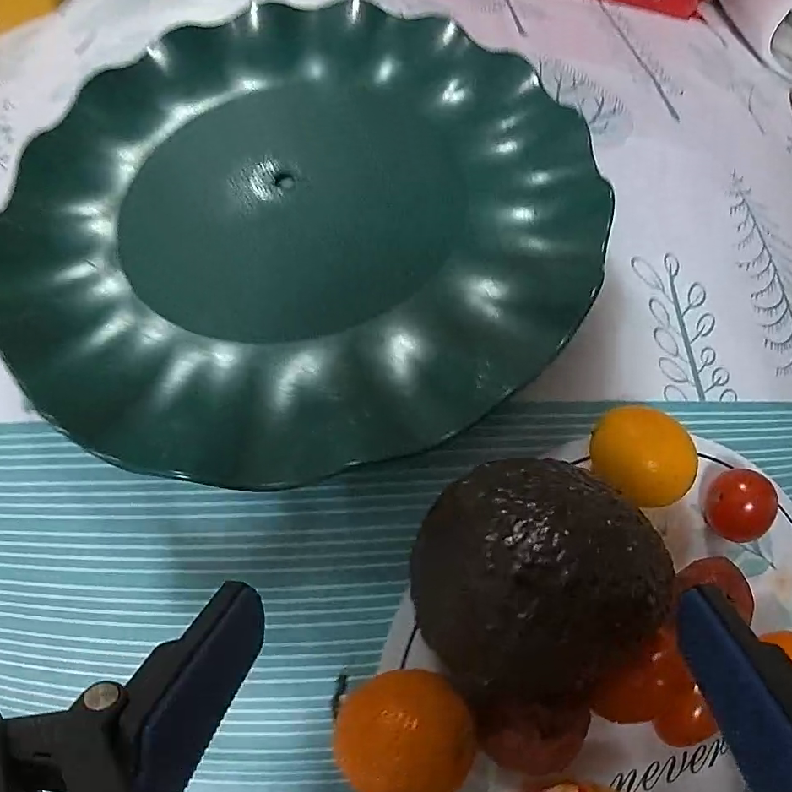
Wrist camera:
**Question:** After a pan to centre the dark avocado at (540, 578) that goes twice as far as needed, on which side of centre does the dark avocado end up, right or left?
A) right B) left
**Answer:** B

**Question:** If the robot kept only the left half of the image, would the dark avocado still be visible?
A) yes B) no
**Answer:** B

